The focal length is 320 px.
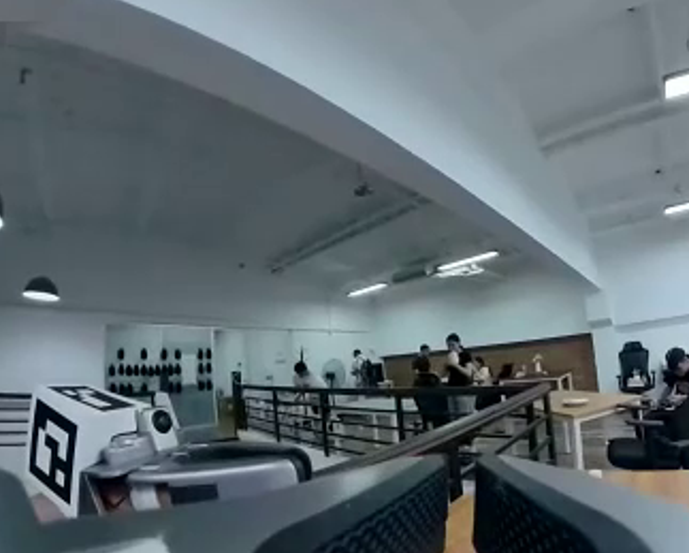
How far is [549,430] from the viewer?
6.270ft

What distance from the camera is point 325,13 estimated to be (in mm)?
1205

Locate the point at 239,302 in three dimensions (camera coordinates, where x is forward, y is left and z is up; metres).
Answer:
(7.139, 2.222, -0.519)

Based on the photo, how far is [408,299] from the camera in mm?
7379

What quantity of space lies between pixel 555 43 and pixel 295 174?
3310 mm

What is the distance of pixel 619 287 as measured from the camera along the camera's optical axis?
173.74 inches

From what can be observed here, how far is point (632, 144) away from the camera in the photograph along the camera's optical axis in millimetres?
2819

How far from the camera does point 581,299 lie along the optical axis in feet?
16.276

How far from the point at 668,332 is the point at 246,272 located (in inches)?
333.53

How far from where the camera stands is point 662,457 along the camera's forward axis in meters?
1.208

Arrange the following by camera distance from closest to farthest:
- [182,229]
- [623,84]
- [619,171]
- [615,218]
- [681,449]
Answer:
[681,449]
[623,84]
[619,171]
[615,218]
[182,229]

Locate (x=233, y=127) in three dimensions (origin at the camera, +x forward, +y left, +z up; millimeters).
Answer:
(3469, 1238, 1565)

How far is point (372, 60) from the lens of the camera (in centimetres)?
134.3

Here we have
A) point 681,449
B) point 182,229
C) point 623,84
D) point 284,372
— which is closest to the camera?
point 681,449

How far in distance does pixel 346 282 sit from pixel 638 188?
6213 millimetres

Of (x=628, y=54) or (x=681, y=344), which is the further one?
(x=681, y=344)

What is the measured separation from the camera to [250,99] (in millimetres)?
1127

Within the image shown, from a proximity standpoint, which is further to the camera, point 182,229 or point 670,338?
point 182,229

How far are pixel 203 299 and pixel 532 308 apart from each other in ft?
21.818

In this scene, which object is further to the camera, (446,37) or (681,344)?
(681,344)

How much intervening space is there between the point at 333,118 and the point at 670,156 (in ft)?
15.267

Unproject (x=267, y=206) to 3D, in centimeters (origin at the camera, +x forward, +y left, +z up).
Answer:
(516.4, 119.1, 106.6)

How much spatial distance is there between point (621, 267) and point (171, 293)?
338.47 inches
